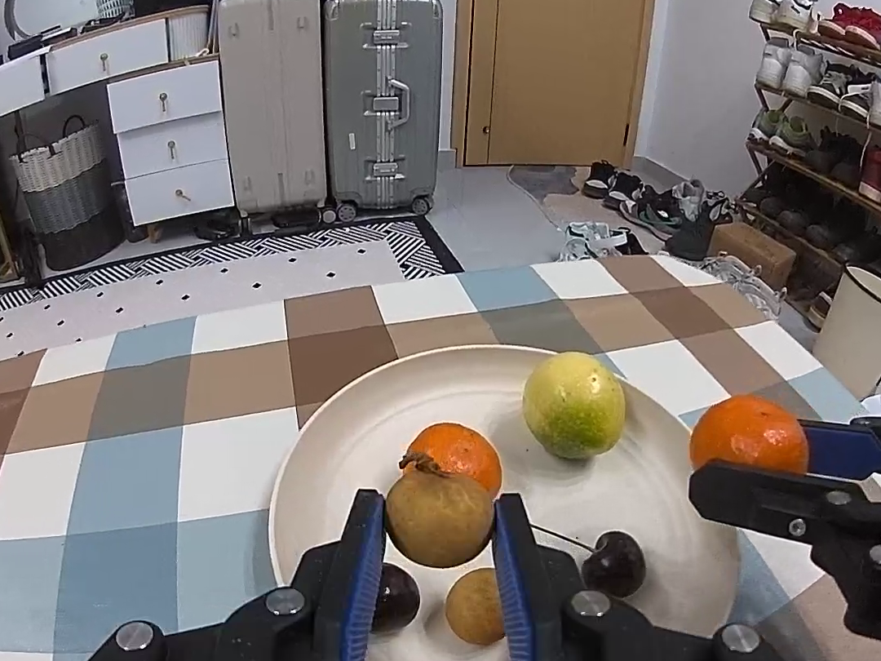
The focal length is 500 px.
Is the yellow-green fruit @ (572, 392) less than 4 inches wide?
Yes.

How should the yellow-green fruit @ (572, 392) be displaced, using the camera's left/right, up/down and forward/back directions, so that it sits where the white bin @ (857, 322) is? In inches, please. No need to be exact.
Right: 45 inches, up: 6 inches, forward: 32 inches.

